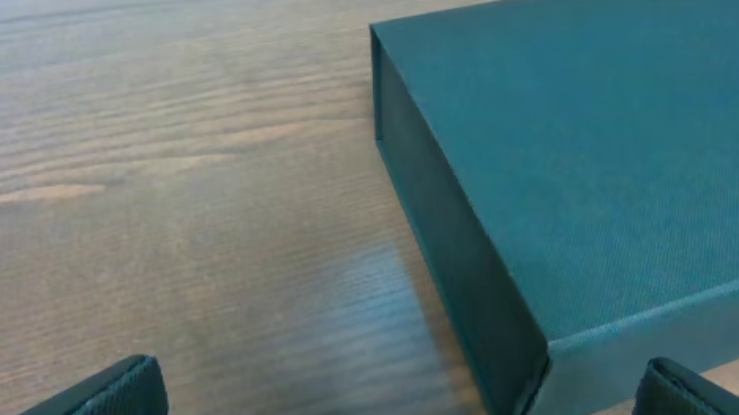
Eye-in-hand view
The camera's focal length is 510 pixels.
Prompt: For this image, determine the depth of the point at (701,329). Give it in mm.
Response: 157 mm

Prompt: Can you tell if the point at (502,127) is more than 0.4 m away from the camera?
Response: no

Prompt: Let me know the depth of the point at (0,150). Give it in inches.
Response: 12.7 in

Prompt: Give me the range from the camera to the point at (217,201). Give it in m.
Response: 0.288 m

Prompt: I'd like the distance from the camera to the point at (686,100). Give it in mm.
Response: 195 mm

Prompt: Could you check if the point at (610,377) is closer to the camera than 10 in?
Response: yes

